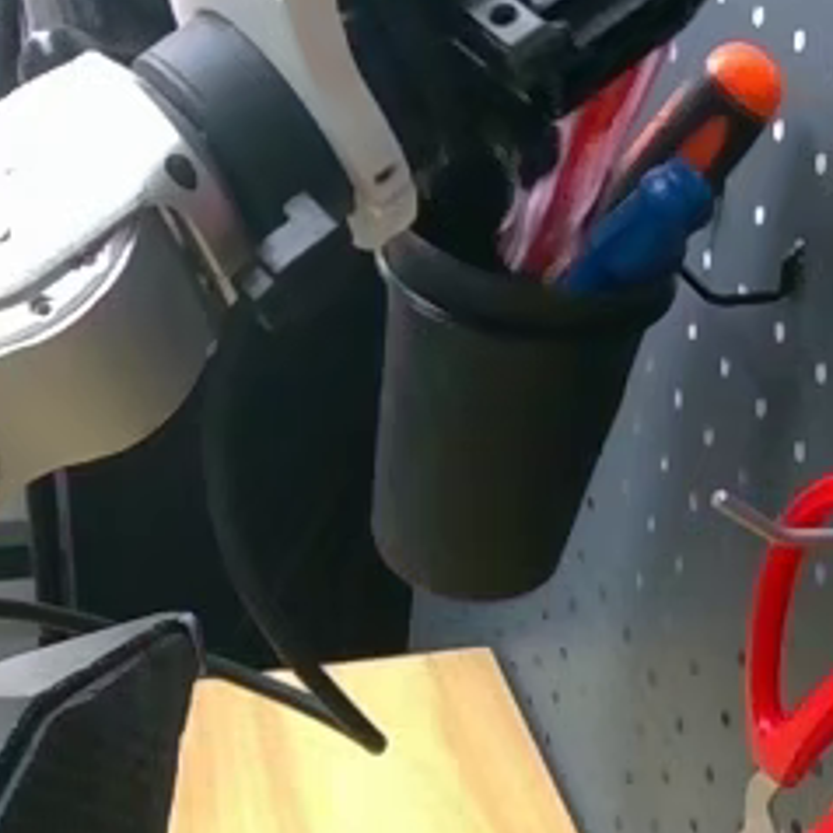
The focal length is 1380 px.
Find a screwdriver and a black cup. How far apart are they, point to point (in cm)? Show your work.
Screwdriver: pixel (715, 117), depth ~ 33.6 cm
Black cup: pixel (505, 369), depth ~ 34.7 cm
Difference in the image plane ~ 8.0 cm
Depth difference = 34.7 - 33.6 = 1.1 cm
Straight-line distance = sqrt(difference in the image plane**2 + depth difference**2) = sqrt(8.0**2 + 1.1**2) = 8.1 cm
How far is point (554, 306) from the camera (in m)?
0.338
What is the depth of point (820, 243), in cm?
34.2
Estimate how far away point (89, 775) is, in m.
0.084
